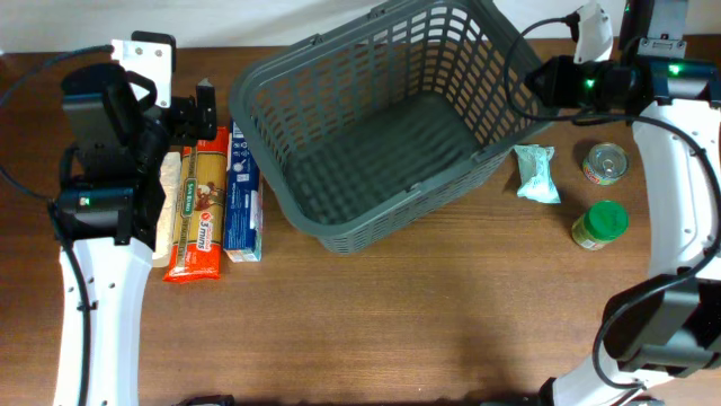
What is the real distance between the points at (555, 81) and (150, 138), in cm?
49.8
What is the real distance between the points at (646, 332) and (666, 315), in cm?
2.7
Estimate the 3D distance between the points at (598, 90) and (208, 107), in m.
0.479
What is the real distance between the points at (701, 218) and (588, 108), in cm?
28.2
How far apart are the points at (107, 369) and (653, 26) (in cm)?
62.9
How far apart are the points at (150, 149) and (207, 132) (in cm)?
11.7
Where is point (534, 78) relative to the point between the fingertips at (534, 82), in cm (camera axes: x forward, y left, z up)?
-2.0, 0.7, 0.2
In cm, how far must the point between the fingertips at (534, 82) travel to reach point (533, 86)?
2.2
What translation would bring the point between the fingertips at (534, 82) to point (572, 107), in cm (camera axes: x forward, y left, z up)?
-8.6, -2.2, -5.3
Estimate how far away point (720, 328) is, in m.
0.470
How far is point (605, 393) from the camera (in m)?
0.576
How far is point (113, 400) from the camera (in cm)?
39.7
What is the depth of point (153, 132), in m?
0.547
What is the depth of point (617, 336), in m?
0.497
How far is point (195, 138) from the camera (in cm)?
61.9
